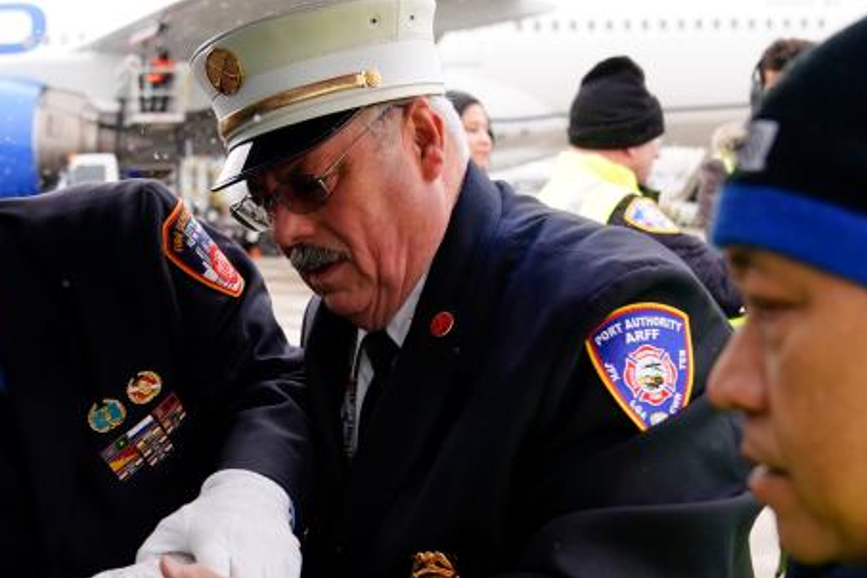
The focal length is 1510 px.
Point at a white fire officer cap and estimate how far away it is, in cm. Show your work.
Position in the image: (314, 73)
Opposite edges: (215, 117), (435, 12)
Span in the image = √((435 − 215)² + (117 − 12)²) = 244 px
Actual span ≈ 23.1 cm
Distance = focal length × actual span / span in the image = 1510 × 23.1 / 244 = 143.0 cm
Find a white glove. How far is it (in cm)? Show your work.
Position in the image: (234, 531)
Opposite edges: (163, 517), (297, 546)
Span in the image = √((297 − 163)² + (546 − 517)²) = 137 px
Actual span ≈ 12.2 cm
Distance = focal length × actual span / span in the image = 1510 × 12.2 / 137 = 134.5 cm
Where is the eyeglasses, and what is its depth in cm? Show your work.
Position in the image: (299, 186)
Opposite edges: (242, 224), (397, 106)
Span in the image = √((397 − 242)² + (224 − 106)²) = 195 px
Actual span ≈ 18.3 cm
Distance = focal length × actual span / span in the image = 1510 × 18.3 / 195 = 141.7 cm
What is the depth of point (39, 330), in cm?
166.4
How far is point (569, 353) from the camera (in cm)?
123.4
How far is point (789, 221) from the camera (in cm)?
79.6
